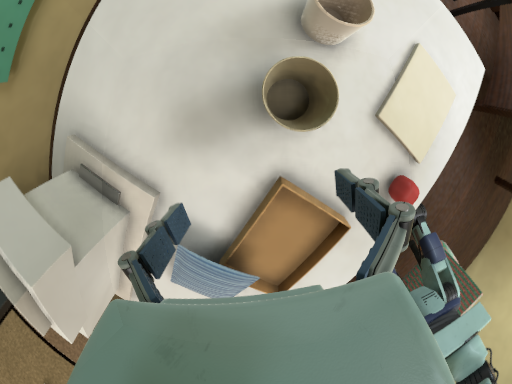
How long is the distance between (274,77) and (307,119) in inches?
2.62

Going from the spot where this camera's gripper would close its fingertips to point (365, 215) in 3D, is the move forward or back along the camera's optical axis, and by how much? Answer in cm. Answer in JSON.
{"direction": "back", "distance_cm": 5.9}

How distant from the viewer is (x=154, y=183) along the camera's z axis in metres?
0.327

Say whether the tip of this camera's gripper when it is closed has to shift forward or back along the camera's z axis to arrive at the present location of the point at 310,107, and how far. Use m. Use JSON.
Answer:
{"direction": "forward", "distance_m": 0.080}

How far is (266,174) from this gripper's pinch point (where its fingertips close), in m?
0.150

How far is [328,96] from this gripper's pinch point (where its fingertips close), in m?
0.136

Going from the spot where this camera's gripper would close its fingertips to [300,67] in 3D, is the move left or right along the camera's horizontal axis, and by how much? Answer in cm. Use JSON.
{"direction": "right", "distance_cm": 4.7}

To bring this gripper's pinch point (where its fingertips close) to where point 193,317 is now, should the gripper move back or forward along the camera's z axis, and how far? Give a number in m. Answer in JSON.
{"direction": "back", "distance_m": 0.129}

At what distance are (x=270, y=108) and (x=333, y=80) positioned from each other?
11.9 cm

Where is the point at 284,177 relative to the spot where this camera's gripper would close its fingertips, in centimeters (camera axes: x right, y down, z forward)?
(4.4, -3.0, 14.6)

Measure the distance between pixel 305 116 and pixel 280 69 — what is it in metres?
0.082

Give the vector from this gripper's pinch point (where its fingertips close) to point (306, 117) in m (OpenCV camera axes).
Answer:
(0.065, -0.105, 0.071)

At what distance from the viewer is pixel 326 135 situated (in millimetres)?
286

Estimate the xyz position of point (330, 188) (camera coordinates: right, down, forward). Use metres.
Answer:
(0.128, -0.006, 0.321)

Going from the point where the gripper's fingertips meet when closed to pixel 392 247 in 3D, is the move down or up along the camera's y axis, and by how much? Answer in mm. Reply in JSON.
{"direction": "down", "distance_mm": 19}

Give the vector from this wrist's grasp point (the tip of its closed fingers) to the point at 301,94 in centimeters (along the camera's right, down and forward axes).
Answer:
(6.4, -14.7, 8.5)

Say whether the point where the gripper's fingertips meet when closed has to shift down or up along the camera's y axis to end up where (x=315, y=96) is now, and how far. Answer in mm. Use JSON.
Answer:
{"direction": "up", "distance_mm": 131}

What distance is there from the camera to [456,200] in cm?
110.8

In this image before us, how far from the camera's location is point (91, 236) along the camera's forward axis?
22.7 cm

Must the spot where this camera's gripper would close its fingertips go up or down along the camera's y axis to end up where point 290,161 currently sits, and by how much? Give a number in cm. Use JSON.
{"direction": "up", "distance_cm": 5.4}
